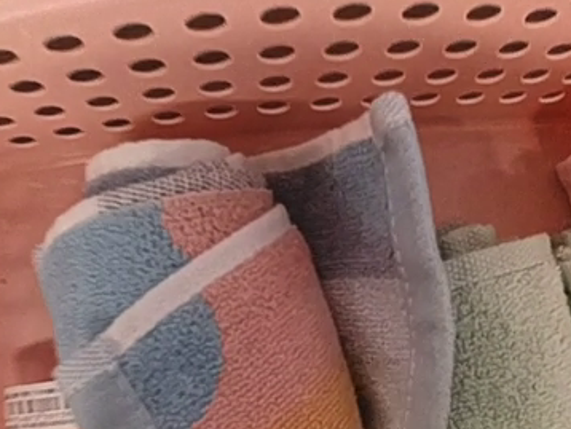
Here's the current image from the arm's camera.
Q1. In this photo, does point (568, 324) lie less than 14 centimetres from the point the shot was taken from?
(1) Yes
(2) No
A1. 1

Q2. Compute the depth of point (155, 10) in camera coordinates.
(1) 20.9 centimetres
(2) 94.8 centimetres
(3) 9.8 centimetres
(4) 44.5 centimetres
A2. 3

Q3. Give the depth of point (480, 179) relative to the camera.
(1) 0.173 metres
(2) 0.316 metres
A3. 1

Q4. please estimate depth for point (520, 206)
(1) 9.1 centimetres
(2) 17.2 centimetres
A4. 2

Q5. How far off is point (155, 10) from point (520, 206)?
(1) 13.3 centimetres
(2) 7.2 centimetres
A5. 1

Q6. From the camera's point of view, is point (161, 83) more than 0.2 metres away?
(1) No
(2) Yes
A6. 1

